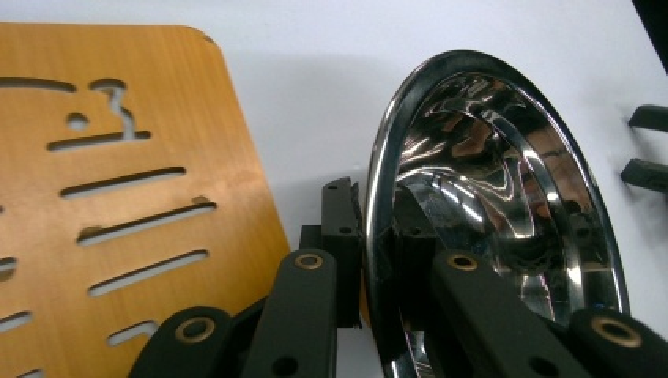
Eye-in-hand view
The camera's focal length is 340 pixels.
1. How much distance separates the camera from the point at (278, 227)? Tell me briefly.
In camera coordinates, the point at (278, 227) has a depth of 13.2 centimeters.
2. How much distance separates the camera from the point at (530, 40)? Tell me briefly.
In camera coordinates, the point at (530, 40) has a depth of 29.3 centimeters.
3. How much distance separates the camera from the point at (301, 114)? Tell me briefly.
In camera coordinates, the point at (301, 114) has a depth of 15.6 centimeters.
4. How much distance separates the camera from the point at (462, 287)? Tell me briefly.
In camera coordinates, the point at (462, 287) has a depth of 6.0 centimeters.
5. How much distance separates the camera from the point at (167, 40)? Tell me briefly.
In camera coordinates, the point at (167, 40) has a depth of 13.0 centimeters.
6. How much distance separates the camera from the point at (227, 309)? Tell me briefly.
In camera coordinates, the point at (227, 309) has a depth of 11.5 centimeters.
